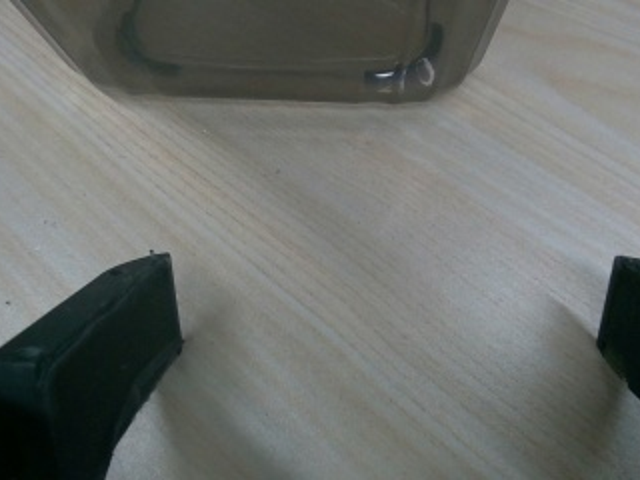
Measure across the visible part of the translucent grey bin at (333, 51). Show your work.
True size ≈ 13.7 cm
Edges: (61, 51), (485, 51)
Size in pixels = 485 − 61 = 424 px
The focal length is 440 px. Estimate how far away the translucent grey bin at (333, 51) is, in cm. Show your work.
Distance = focal length × true size ÷ size in pixels = 440 × 13.7 ÷ 424 = 14.2 cm
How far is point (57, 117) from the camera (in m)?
0.129
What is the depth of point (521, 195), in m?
0.116
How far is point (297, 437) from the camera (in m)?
0.090
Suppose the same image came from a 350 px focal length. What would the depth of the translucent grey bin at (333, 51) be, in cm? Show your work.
Distance = focal length × true size ÷ size in pixels = 350 × 13.7 ÷ 424 = 11.3 cm
